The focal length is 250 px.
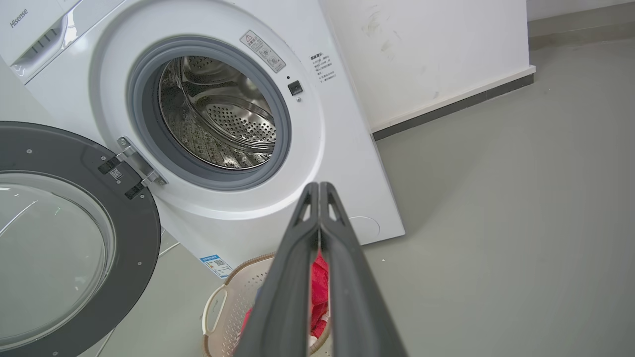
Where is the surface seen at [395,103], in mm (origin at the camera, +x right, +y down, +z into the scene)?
(340, -308, 1038)

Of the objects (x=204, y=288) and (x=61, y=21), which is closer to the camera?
(x=61, y=21)

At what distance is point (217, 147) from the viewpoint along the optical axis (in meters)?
0.891

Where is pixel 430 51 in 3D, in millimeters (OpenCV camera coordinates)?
(436, -471, 914)

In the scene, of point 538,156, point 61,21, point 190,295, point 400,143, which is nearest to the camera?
point 61,21

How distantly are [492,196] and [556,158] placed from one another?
21.1 cm

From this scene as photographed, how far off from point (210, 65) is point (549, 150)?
106.9 cm

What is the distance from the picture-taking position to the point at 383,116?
107.3 cm

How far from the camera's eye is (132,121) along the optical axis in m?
0.521

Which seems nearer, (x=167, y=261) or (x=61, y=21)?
(x=61, y=21)

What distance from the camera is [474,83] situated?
96.4cm

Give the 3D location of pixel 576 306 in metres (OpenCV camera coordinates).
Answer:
(0.466, 0.232, 0.405)

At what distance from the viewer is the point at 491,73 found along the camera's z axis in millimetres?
941

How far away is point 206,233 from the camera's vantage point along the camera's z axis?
67.9 cm

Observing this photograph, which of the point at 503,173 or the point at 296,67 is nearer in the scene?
the point at 296,67

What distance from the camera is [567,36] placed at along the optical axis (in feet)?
3.398

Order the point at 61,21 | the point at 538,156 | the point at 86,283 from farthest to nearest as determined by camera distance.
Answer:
the point at 538,156, the point at 86,283, the point at 61,21

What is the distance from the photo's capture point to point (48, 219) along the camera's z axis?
0.427m

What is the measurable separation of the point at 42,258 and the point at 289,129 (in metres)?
0.523

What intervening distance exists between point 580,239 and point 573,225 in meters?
0.038

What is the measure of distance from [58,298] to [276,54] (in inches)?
24.46

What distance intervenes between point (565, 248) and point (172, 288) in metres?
1.207

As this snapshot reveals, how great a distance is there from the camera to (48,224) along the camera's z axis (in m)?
0.429
